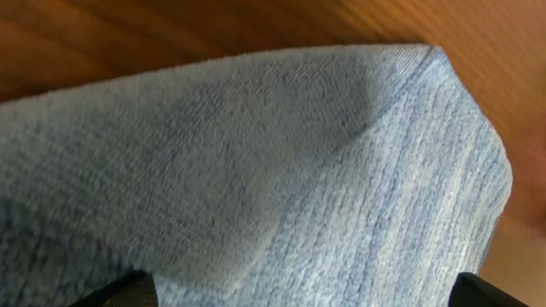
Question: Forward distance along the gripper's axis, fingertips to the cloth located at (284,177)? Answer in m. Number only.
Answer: 0.045

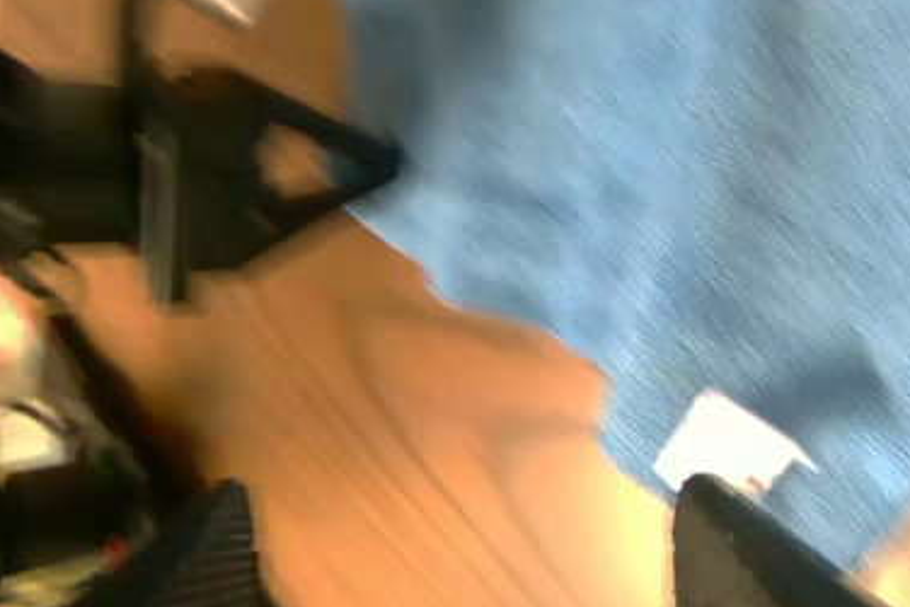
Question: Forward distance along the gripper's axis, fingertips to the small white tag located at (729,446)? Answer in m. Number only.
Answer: 0.100

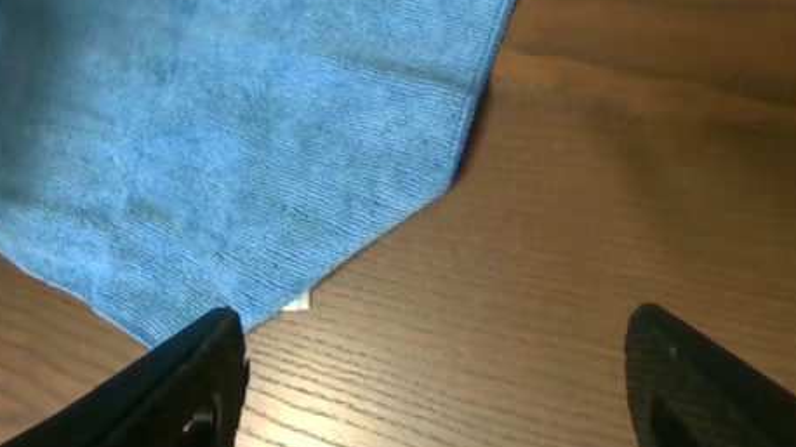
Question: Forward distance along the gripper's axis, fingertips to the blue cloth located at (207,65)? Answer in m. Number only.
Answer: 0.186

